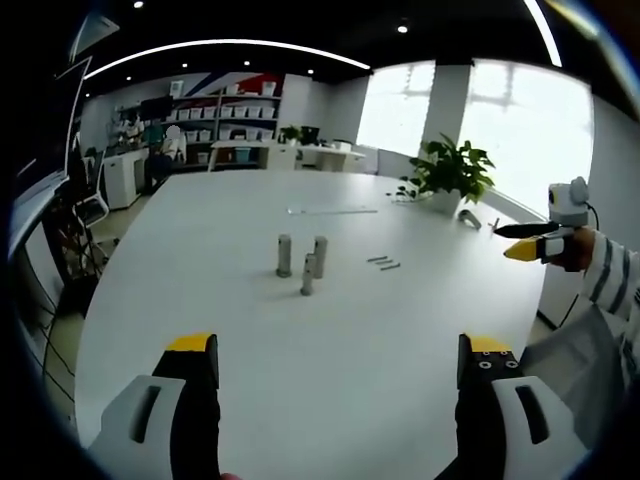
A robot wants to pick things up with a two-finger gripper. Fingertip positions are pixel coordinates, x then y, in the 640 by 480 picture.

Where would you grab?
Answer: [[297, 277], [318, 271]]

